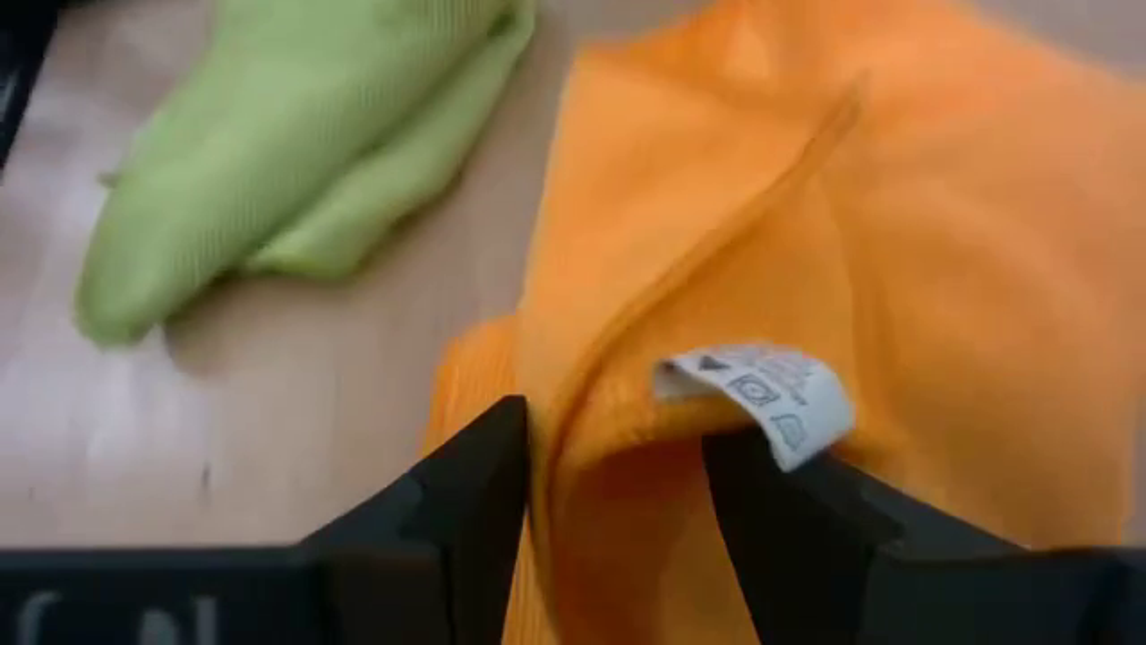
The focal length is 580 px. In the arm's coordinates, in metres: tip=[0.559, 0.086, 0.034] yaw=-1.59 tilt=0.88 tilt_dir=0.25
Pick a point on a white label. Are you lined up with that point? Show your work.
White label: at (761, 395)
Spot straight below the gripper: (629, 415)
Gap right in the image ≈ 0.024 m
Gap up in the image ≈ -0.006 m (measured in the arm's xy plane; from this camera angle, the point appears above the landing spot)
Image right, in the arm's axes = (cos(yaw), sin(yaw)) = (cos(-1.59), sin(-1.59)) = (-0.019, -1.000)
Image up, in the arm's axes = (-sin(yaw), cos(yaw)) = (1.000, -0.019)
Move = gap right × image right + gap up × image up = 0.024 × (-0.019, -1.000) + (-0.006) × (1.000, -0.019) = (-0.006, -0.024) m
New position = tip + move = (0.559, 0.086) + (-0.006, -0.024) = (0.553, 0.062) m
Distance to move = √((-0.006)² + (-0.024)²) = 0.025 m
Lined up (within 0.02 m)? 0.025 ≥ 0.02, so no
